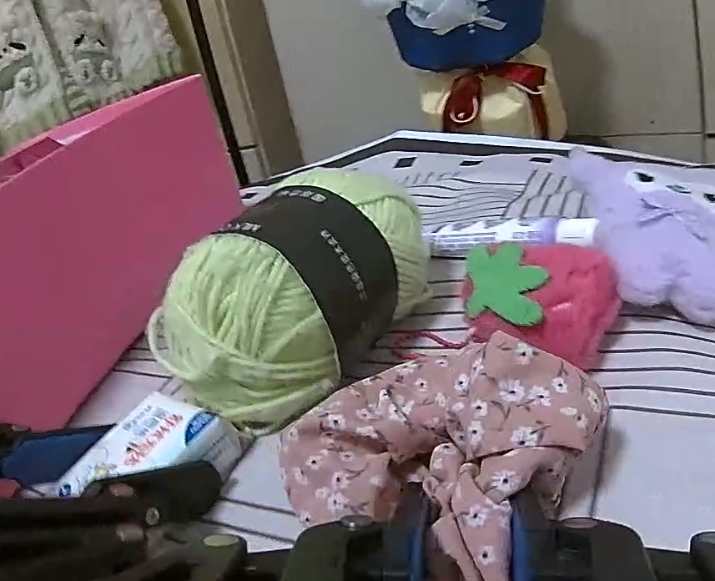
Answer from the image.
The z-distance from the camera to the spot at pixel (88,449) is 8.4 in.
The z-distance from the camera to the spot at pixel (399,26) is 28.3 in.
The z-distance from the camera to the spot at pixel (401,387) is 6.0 in.
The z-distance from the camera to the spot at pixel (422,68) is 30.2 in.
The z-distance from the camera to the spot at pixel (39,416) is 10.1 in.
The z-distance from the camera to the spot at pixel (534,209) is 13.4 in.
